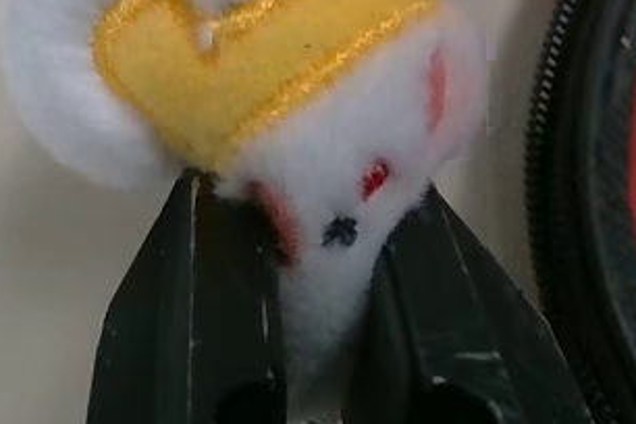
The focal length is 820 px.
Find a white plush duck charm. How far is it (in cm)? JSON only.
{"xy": [231, 21], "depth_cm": 7.6}
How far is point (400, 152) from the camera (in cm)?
7.4
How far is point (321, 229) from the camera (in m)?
0.07
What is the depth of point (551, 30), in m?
0.14
